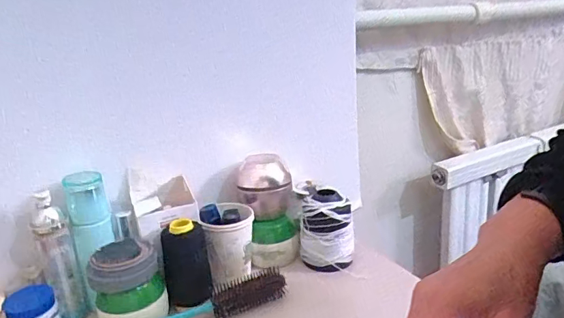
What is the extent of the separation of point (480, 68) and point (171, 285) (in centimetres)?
77.4

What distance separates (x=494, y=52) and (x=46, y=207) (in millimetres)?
913

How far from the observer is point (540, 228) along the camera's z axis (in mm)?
330

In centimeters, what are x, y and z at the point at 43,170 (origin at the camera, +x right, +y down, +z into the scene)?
(-27.1, 1.4, 51.2)

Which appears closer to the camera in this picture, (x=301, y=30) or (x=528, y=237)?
(x=528, y=237)

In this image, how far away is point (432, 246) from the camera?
103.2cm

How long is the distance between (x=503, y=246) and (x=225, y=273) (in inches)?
14.44

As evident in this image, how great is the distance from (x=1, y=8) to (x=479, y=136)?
37.77 inches

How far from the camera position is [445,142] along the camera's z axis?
988 mm

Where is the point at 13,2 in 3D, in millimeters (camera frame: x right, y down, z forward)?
(-178, -104, 299)

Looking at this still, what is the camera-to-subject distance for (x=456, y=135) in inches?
38.65

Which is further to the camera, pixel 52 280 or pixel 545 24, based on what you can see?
pixel 545 24

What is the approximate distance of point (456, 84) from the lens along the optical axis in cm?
94.8

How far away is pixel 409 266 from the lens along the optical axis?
40.29 inches

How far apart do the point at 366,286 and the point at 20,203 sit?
437 millimetres

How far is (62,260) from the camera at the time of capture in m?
0.512

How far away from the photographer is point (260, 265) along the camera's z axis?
610 millimetres

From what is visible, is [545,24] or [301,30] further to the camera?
[545,24]

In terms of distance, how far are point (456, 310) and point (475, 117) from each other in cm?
78.9

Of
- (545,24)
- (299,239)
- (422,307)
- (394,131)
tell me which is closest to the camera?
(422,307)

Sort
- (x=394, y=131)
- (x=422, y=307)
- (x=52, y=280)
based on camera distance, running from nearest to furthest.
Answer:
(x=422, y=307), (x=52, y=280), (x=394, y=131)

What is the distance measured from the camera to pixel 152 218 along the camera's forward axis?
1.743 ft

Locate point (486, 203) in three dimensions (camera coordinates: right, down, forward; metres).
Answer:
(0.441, 0.095, 0.971)
